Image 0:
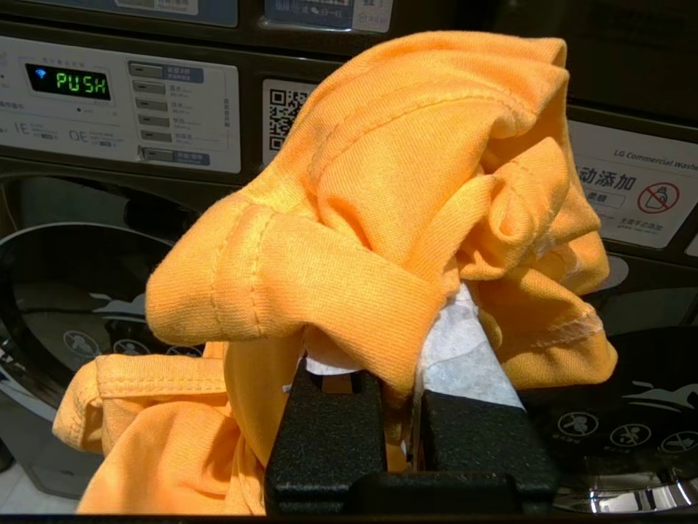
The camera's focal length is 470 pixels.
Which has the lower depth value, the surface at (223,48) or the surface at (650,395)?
The surface at (223,48).
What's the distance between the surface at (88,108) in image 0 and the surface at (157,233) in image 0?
Approximately 15.4 centimetres.
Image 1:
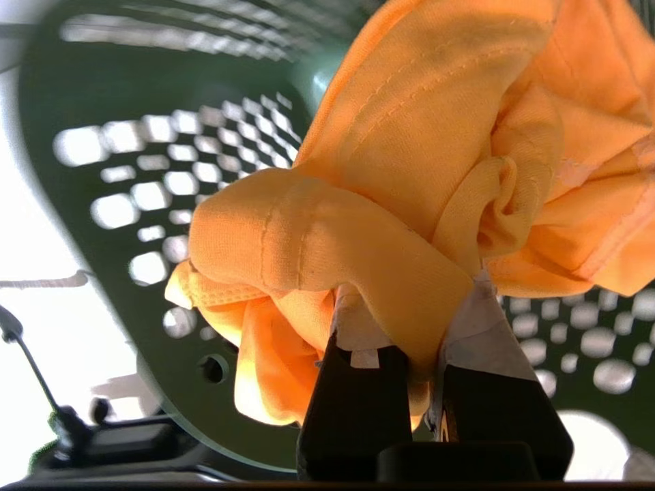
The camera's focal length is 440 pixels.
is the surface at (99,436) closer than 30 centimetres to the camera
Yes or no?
no
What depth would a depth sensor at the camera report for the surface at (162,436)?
About 46.1 centimetres from the camera.
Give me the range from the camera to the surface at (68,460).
It's about 48.5 centimetres away.
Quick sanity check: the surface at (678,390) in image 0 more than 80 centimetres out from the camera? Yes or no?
no
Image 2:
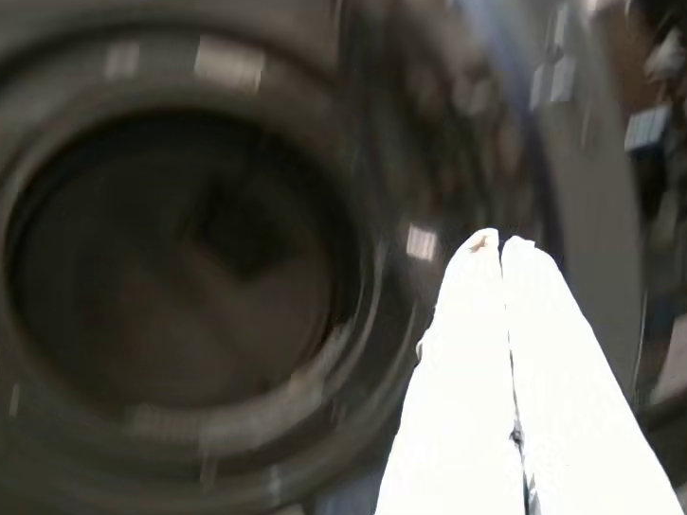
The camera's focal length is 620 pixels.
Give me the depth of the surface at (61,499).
68.3 centimetres from the camera.
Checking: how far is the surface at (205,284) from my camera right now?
76.1 centimetres from the camera.
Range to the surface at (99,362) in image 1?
74.6 centimetres.
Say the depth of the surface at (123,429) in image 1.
The surface at (123,429) in image 1 sits about 50.4 centimetres away.
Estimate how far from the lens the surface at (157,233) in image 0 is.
I'd say 53.7 centimetres.
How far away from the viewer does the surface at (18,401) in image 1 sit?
About 85.5 centimetres from the camera.
